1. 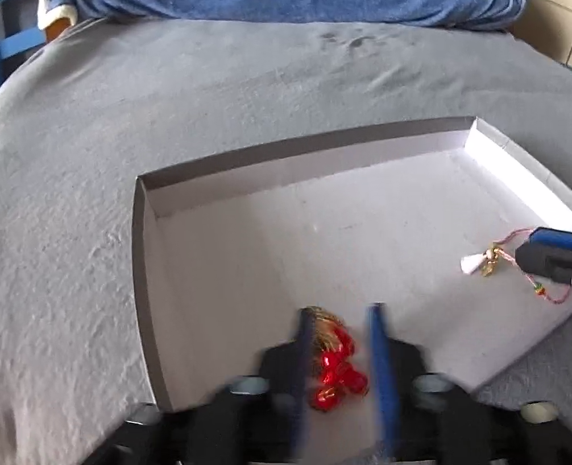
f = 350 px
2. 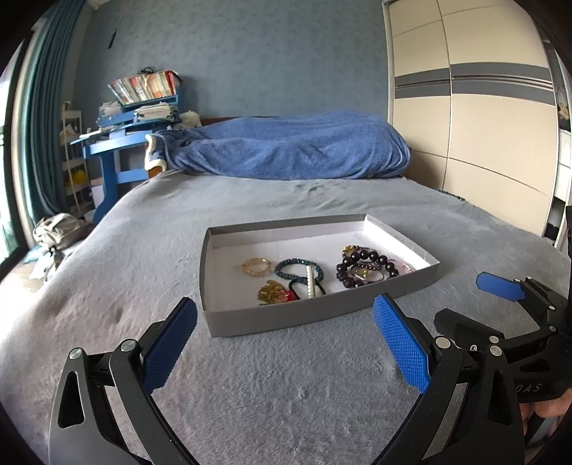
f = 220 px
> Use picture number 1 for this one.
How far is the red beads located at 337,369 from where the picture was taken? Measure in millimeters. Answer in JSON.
{"result_mm": 154}
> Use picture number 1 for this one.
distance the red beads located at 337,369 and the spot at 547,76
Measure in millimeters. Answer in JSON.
{"result_mm": 783}
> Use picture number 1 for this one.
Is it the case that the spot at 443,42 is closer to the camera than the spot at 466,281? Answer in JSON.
{"result": false}
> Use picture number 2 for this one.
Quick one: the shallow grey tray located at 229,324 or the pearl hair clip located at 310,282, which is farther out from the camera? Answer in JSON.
{"result": "pearl hair clip"}
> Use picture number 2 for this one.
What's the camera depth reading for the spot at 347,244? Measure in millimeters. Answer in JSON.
{"result_mm": 356}
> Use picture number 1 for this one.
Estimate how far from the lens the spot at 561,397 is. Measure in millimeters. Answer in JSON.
{"result_mm": 131}
